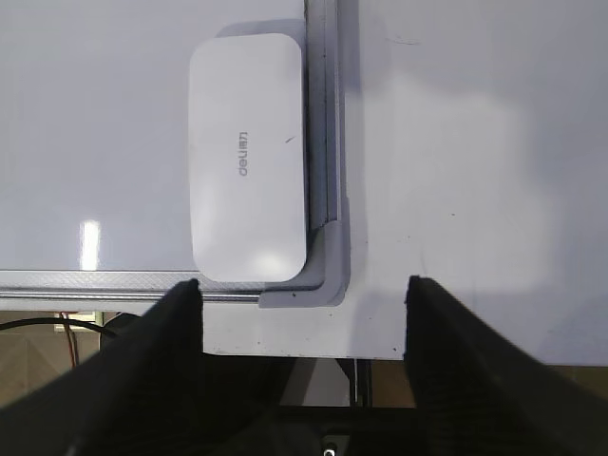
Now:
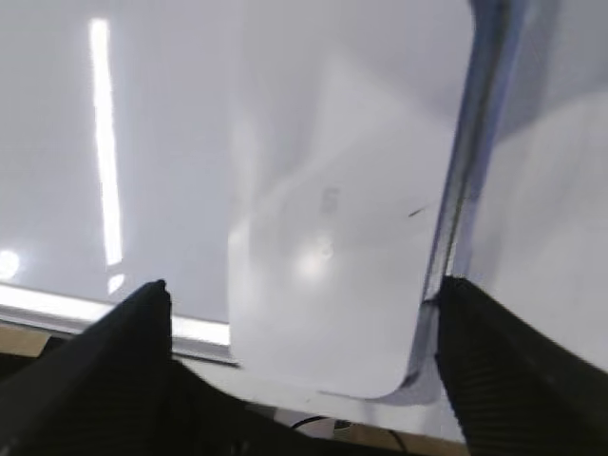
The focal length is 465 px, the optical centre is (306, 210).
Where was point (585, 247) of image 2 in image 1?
[412, 185]
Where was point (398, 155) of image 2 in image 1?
[276, 110]
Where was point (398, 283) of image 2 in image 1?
[287, 186]
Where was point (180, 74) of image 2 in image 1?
[158, 111]
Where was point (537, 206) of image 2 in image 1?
[378, 164]
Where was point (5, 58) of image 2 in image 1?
[49, 117]
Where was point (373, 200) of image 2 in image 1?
[266, 137]
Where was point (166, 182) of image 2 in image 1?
[147, 179]
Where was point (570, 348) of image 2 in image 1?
[425, 261]
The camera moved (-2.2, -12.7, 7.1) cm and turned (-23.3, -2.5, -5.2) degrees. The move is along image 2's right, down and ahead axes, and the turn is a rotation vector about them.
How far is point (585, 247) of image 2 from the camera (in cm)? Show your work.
In image 1: (412, 185)
Lens distortion: small
Without the rotation = (412, 185) rotated by (23.3, 2.5, 5.2) degrees = (458, -9)
Parallax in y = -9 - 247 = -256 px
Pixels from centre = -9 - 210 = -219 px
Depth = (focal length * move down - pixels from centre * move ahead) / parallax = (465 * (-12.7) - (-219) * 7.1) / (-256) = (-5905.5 - (-1554.9)) / (-256) = -4350.6 / (-256) = 17.0 cm
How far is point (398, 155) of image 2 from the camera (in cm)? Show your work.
In image 1: (276, 110)
Lens distortion: small
Without the rotation = (276, 110) rotated by (23.3, 2.5, 5.2) degrees = (313, -122)
Parallax in y = -122 - 155 = -277 px
Pixels from centre = -122 - 210 = -332 px
Depth = (focal length * move down - pixels from centre * move ahead) / parallax = (465 * (-12.7) - (-332) * 7.1) / (-277) = (-5905.5 - (-2357.2)) / (-277) = -3548.3 / (-277) = 12.8 cm
